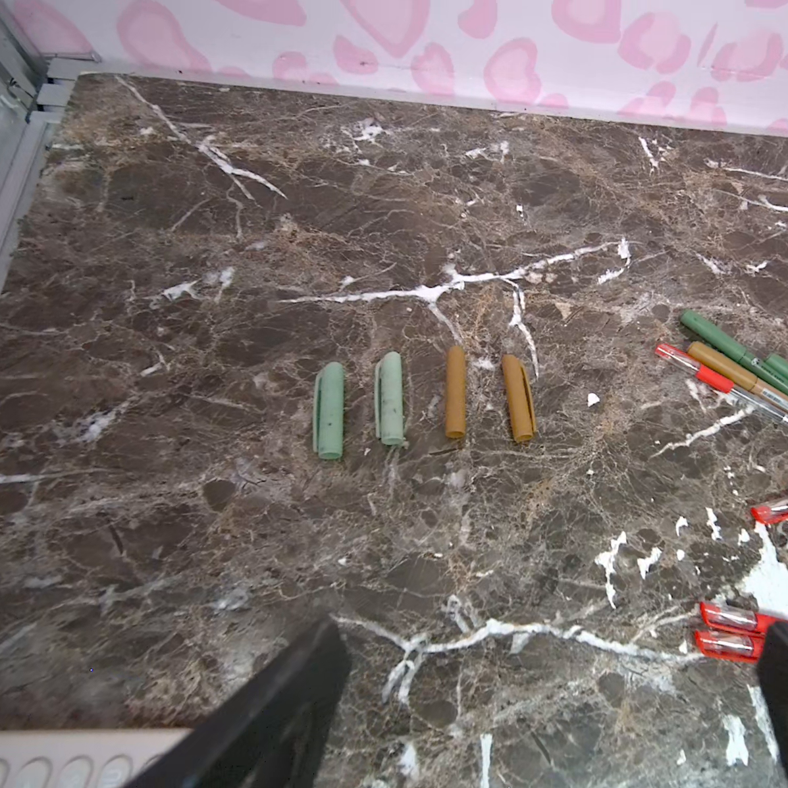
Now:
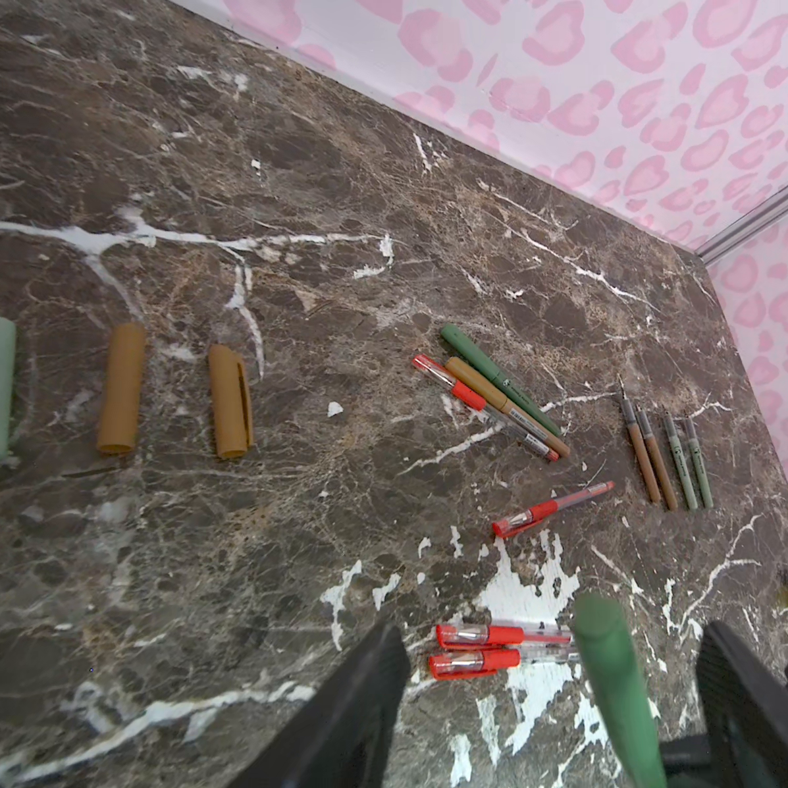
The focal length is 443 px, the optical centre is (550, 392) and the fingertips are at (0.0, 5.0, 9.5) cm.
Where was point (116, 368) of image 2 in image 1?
[450, 378]
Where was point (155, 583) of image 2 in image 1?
[483, 532]
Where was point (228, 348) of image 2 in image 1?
[514, 356]
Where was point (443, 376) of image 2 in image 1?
[686, 362]
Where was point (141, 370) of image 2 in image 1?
[464, 378]
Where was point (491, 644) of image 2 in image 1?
[760, 632]
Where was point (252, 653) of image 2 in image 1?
[549, 596]
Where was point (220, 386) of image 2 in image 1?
[511, 386]
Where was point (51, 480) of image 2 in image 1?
[424, 456]
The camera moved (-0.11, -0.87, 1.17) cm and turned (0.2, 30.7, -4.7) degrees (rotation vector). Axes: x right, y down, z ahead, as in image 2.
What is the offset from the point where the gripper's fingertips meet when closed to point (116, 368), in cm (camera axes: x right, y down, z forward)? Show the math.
Match in image 1: (450, 378)
Lens distortion: small, but non-square pixels can throw off triangulation
Depth by eye ≈ 20.8 cm
Right of the camera = (x − centre x) × depth / focal length = (116 − 550) × 20.8 / 443 = -20.4 cm
Down from the camera = (y − centre y) × depth / focal length = (368 − 392) × 20.8 / 443 = -1.1 cm
From the fingertips = (right, down, depth) − fingertips = (-20.4, -1.1, 20.8) − (0.0, 5.0, 9.5) = (-20.4, -6.1, 11.3) cm
Would the fingertips close on that exact spot? no
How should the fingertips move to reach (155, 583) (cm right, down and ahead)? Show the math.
Match in image 1: (483, 532)
Lens distortion: small
Without the rotation = (483, 532) rotated by (-0.2, -30.7, 4.7) degrees = (170, 555)
Disparity in y = 555 − 583 = -28 px
Pixels from centre = 555 − 392 = 163 px
Depth = (focal length × move down − pixels from centre × move ahead) / disparity = (443 × (-0.87) − 163 × 1.17) / (-28) = (-385.41 − 190.71) / (-28) = -576.12 / (-28) = 20.6 cm
Right of the camera ≈ -18.4 cm
Down from the camera ≈ 8.4 cm
From the fingertips = (right, down, depth) − fingertips = (-18.4, 8.4, 20.6) − (0.0, 5.0, 9.5) = (-18.4, 3.4, 11.1) cm
Would the fingertips close on that exact spot? no
